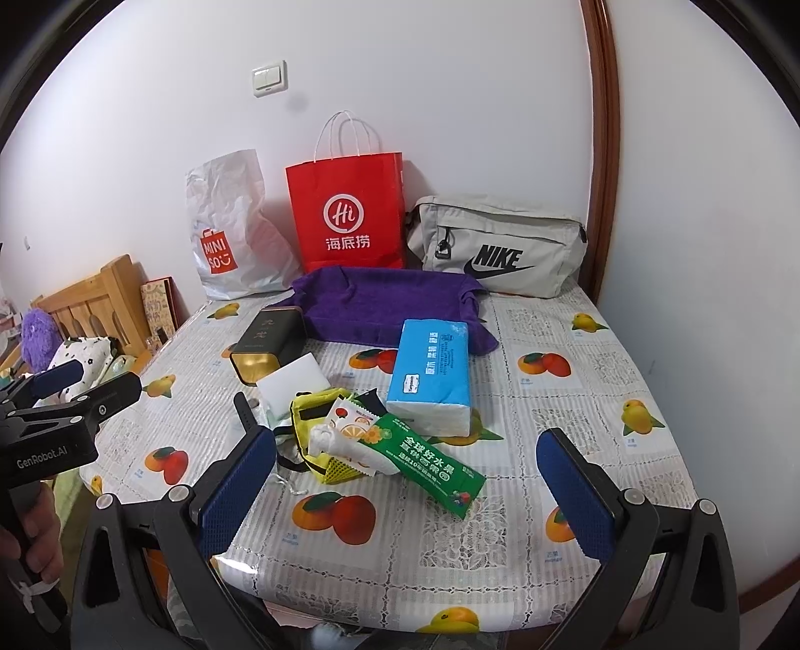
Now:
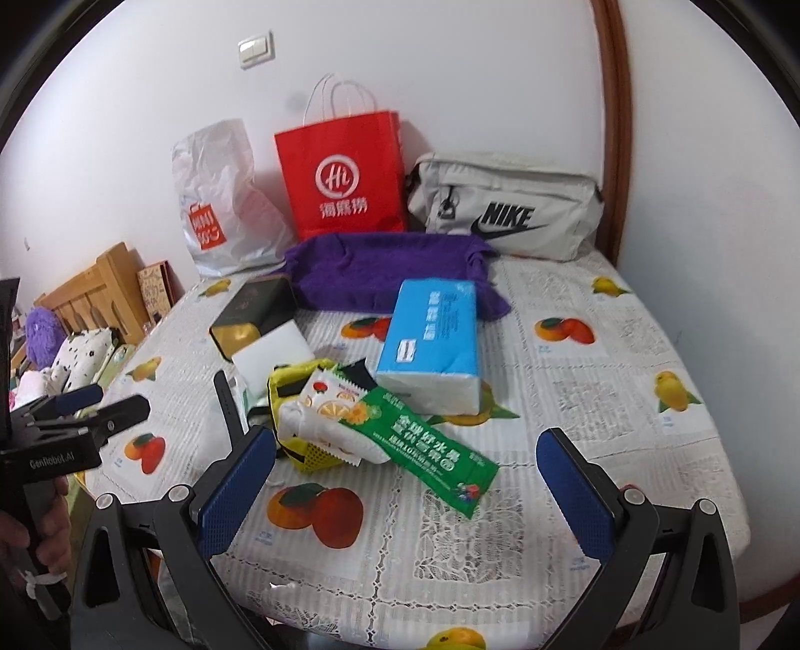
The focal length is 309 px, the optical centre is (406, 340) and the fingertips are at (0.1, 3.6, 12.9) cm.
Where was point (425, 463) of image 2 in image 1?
[427, 475]
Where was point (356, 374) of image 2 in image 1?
[369, 402]
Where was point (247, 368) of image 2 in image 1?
[270, 393]
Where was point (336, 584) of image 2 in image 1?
[355, 574]
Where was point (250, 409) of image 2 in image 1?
[274, 429]
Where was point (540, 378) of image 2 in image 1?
[521, 406]
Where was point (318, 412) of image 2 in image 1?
[341, 433]
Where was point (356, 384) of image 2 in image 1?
[370, 411]
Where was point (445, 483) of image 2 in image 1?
[443, 491]
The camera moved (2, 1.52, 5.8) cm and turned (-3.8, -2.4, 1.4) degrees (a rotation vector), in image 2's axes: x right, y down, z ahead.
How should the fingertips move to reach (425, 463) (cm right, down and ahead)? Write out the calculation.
In image 1: (427, 475)
Lens distortion: too large to triangulate
Depth ≈ 21.8 cm
Right of the camera ≈ 1.4 cm
Down from the camera ≈ 9.3 cm
From the fingertips = (right, down, depth) - fingertips = (1.4, 9.3, 21.8) - (0.1, 3.6, 12.9) = (1.3, 5.7, 8.9) cm
Between the fingers? no
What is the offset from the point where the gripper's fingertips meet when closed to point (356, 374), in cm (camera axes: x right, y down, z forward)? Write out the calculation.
In image 1: (369, 402)
Lens distortion: small
With the camera's turn undone = (369, 402) rotated by (3.8, 2.4, -1.4) degrees = (384, 381)
Parallax in x = 384 - 356 = 28 px
Pixels from centre = 384 - 406 = -22 px
Depth = (focal length * move right - pixels from centre * move ahead) / parallax = (309 * 2 - (-22) * 5.8) / 28 = (618 - (-127.6)) / 28 = 745.6 / 28 = 26.6 cm
Right of the camera = (x - centre x) * depth / focal length = (356 - 406) * 26.6 / 309 = -4.3 cm
Down from the camera = (y - centre y) * depth / focal length = (374 - 340) * 26.6 / 309 = 2.9 cm
From the fingertips = (right, down, depth) - fingertips = (-4.3, 2.9, 26.6) - (0.1, 3.6, 12.9) = (-4.4, -0.7, 13.7) cm
Between the fingers? no
